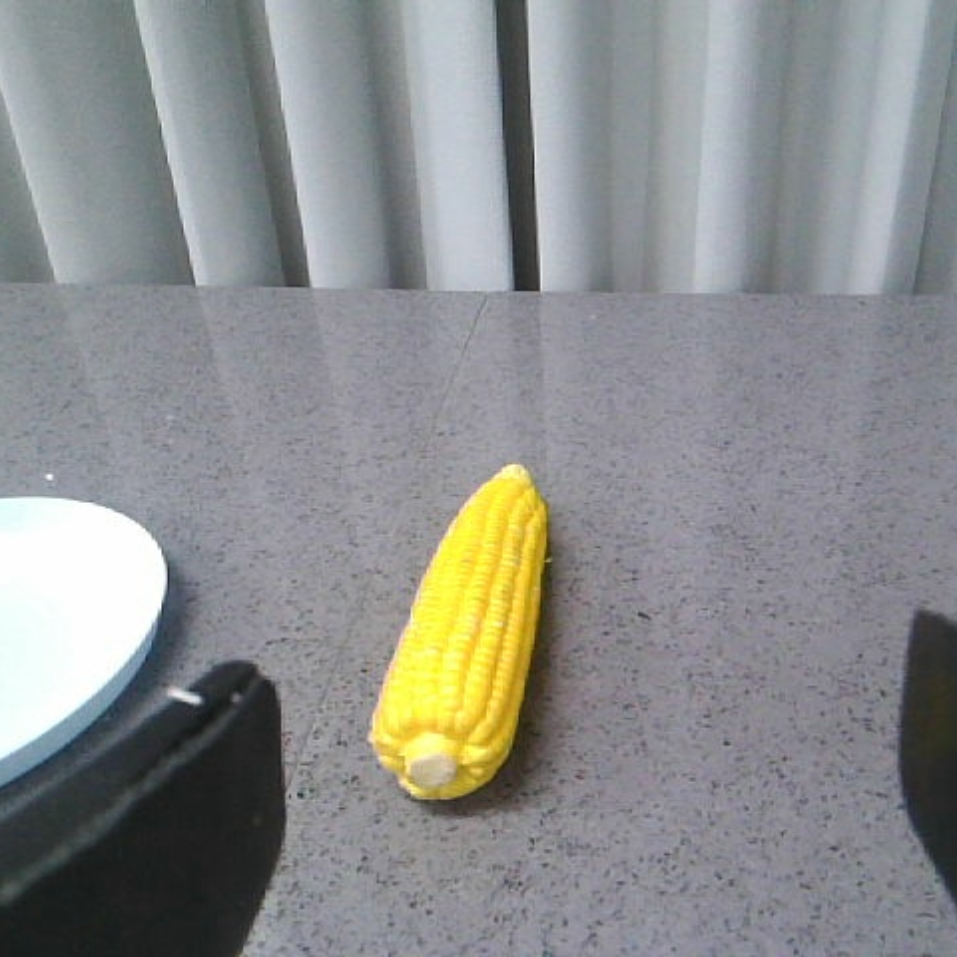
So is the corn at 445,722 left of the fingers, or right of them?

left

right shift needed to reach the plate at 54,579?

no

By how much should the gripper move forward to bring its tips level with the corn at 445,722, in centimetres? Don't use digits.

seventeen centimetres

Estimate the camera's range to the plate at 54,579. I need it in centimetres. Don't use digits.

forty-four centimetres

